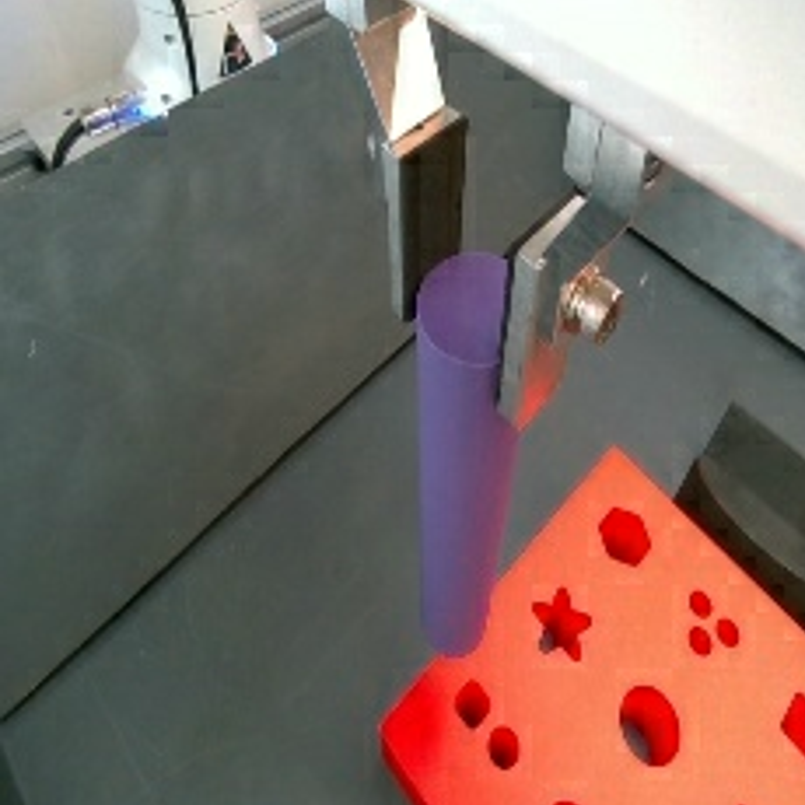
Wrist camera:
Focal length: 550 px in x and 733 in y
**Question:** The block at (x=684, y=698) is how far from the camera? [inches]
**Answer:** 12.7in

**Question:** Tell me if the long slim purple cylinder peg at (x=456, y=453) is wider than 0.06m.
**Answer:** nope

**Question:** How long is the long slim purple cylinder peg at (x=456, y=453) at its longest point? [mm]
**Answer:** 158mm

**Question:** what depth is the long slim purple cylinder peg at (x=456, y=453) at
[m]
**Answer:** 0.173m

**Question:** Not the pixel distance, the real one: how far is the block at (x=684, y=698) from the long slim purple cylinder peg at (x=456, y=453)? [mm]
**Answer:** 233mm

